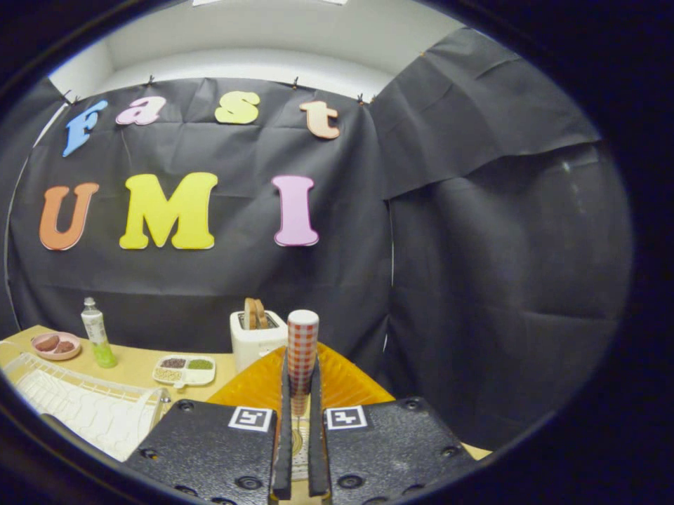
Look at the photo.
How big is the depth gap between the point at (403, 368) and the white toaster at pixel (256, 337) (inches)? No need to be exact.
Roughly 15 in.
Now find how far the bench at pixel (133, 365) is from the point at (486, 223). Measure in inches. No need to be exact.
Roughly 42 in.
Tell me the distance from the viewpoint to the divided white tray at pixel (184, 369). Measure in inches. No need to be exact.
Roughly 15 in.
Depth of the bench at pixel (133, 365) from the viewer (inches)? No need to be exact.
Roughly 13 in.
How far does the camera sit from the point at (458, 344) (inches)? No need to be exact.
Roughly 23 in.
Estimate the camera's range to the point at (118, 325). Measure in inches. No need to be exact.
Roughly 17 in.
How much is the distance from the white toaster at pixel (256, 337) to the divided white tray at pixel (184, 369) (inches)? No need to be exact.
Roughly 10 in.
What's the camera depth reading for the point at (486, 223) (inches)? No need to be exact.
Roughly 21 in.
